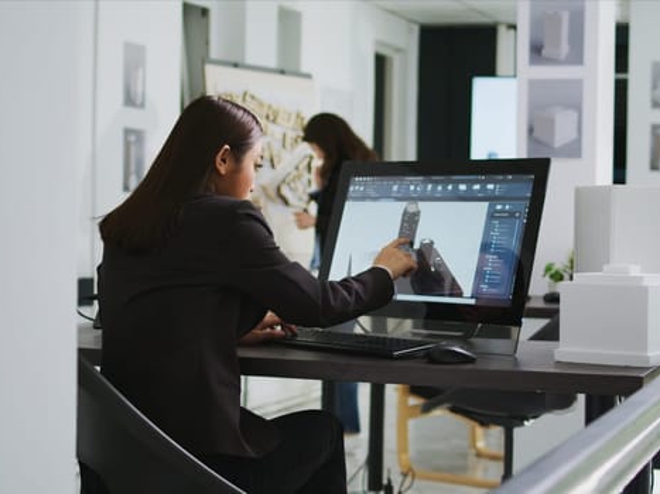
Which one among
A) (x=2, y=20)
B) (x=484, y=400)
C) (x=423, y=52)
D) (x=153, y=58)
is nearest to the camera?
(x=2, y=20)

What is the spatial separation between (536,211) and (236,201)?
1.87 ft

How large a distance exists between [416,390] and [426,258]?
217cm

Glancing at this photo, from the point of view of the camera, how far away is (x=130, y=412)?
1.54 meters

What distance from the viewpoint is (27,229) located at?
846 mm

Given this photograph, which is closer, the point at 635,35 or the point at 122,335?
the point at 122,335

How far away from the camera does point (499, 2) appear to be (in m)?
8.50

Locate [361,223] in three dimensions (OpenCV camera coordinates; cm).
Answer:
(6, -5, 236)

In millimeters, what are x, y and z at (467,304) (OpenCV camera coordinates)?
(247, 103, 2189)

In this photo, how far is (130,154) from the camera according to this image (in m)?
5.49

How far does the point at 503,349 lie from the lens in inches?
81.8

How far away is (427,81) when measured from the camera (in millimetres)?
9667

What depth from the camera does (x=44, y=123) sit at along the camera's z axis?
0.86 metres

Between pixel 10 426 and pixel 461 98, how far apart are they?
29.3 feet

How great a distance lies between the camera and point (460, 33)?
31.7 ft

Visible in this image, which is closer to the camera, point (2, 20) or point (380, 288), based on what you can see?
point (2, 20)

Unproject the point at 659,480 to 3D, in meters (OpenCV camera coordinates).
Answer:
(0.69, 0.49, 2.53)

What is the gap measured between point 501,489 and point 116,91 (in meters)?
4.89

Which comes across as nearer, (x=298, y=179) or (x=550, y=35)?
(x=550, y=35)

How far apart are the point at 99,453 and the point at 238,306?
1.15 feet

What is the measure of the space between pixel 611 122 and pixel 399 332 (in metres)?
2.76

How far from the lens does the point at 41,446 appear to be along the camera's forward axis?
2.86 ft

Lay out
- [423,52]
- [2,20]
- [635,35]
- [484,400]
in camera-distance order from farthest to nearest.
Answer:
[423,52]
[635,35]
[484,400]
[2,20]
